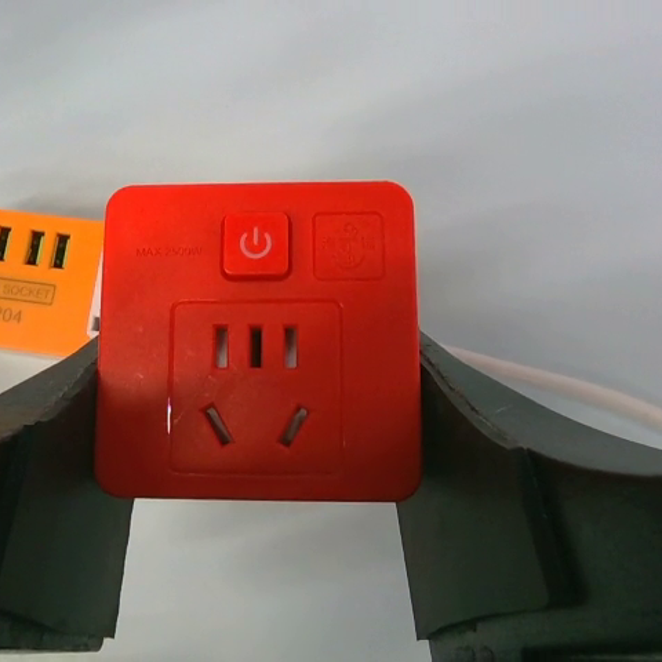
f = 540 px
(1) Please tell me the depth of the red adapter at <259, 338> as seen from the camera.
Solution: 111 mm.
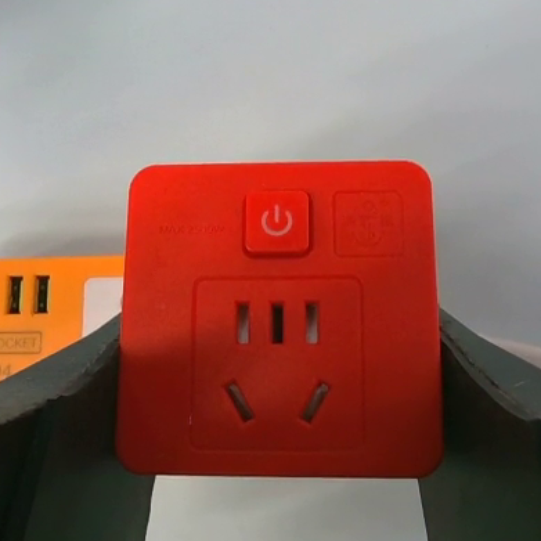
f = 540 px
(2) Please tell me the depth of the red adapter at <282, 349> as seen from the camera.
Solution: 106 mm.
